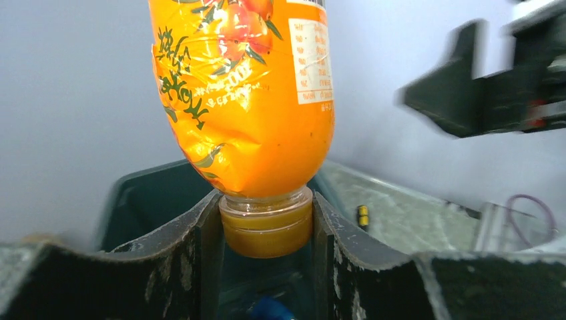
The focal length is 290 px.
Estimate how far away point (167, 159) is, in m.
0.775
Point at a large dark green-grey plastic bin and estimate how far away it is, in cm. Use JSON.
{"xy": [156, 193], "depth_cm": 42.5}
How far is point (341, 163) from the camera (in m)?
0.925
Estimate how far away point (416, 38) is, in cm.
58.7
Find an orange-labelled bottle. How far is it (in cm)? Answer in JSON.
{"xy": [240, 50], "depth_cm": 8.6}
